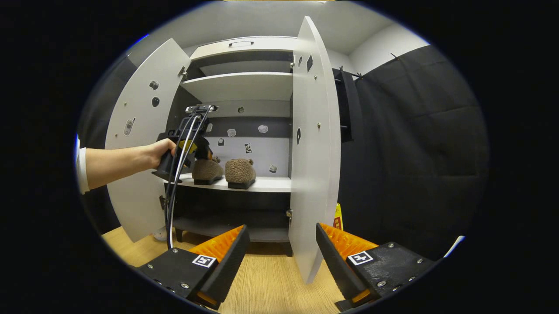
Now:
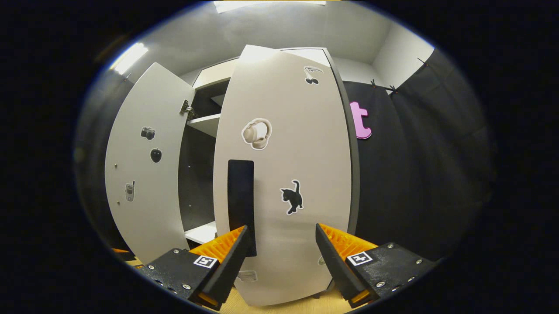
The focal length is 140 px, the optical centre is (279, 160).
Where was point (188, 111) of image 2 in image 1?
[183, 75]
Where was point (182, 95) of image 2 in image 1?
[182, 62]
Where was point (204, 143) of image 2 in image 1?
[188, 100]
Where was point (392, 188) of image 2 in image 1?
[349, 154]
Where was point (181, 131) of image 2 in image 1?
[176, 87]
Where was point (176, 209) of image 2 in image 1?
hidden
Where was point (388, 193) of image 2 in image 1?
[346, 158]
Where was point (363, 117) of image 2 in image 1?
hidden
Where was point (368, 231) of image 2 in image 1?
hidden
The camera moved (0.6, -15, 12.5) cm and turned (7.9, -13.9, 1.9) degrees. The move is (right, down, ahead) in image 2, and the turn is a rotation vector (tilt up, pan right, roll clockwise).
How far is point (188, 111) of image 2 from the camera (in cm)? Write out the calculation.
Match in image 1: (183, 75)
Lens distortion: too large to triangulate
Depth by eye ~ 38.6 cm
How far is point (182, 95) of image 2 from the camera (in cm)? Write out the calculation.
Match in image 1: (182, 62)
Lens distortion: too large to triangulate
Depth by eye ~ 33.9 cm
